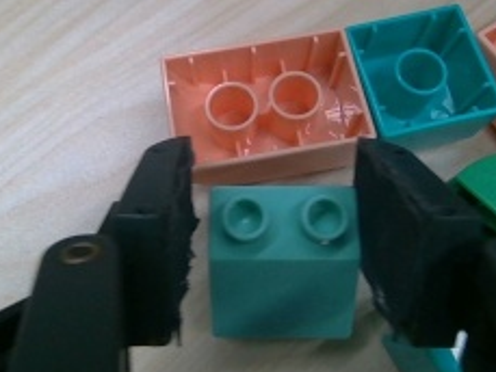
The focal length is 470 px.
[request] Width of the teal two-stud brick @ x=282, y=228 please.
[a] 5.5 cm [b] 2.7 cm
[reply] [b]
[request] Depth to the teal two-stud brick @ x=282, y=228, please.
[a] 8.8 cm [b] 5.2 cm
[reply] [a]
